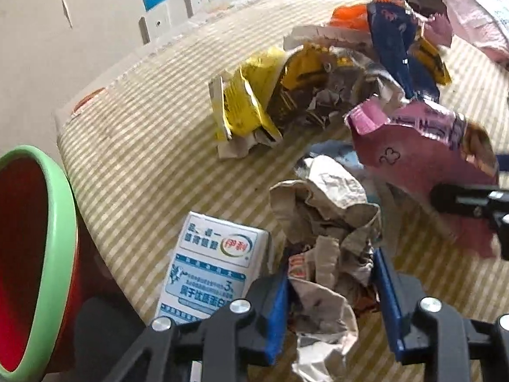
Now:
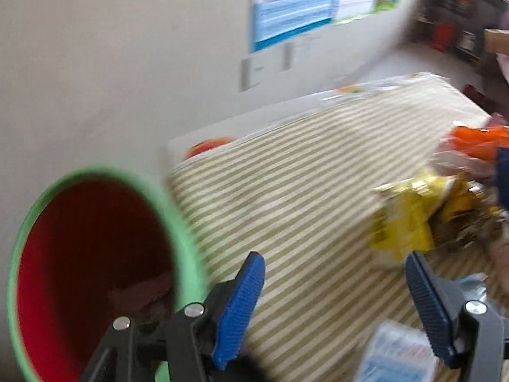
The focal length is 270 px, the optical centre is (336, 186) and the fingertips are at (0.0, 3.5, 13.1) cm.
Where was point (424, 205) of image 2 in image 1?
[263, 76]
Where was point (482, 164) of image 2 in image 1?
[356, 32]
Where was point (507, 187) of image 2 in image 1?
[385, 46]
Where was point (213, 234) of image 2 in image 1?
[78, 175]
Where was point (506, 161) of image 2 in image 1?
[377, 15]
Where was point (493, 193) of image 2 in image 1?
[367, 57]
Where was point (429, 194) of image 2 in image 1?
[268, 64]
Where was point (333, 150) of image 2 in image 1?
[192, 62]
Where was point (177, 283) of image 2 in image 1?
[47, 230]
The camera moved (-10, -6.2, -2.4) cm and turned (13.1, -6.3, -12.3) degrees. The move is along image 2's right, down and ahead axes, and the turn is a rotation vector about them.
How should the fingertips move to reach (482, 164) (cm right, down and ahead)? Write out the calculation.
Match in image 1: (356, 32)
Lens distortion: too large to triangulate
Depth by eye ≈ 29.1 cm
Right of the camera ≈ 17.7 cm
Down from the camera ≈ -2.7 cm
From the fingertips = (right, down, depth) − fingertips = (17.7, -2.7, 29.1) − (0.0, 3.5, 13.1) = (17.7, -6.2, 16.0) cm
If I closed now, would that point be between the fingertips? no
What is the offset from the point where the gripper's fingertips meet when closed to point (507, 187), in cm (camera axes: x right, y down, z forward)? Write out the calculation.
Match in image 1: (385, 46)
Lens distortion: too large to triangulate
Depth by eye ≈ 26.4 cm
Right of the camera ≈ 19.6 cm
Down from the camera ≈ 0.1 cm
From the fingertips = (right, down, depth) − fingertips = (19.6, 0.1, 26.4) − (0.0, 3.5, 13.1) = (19.6, -3.4, 13.3) cm
If I closed now, would that point be between the fingertips? no
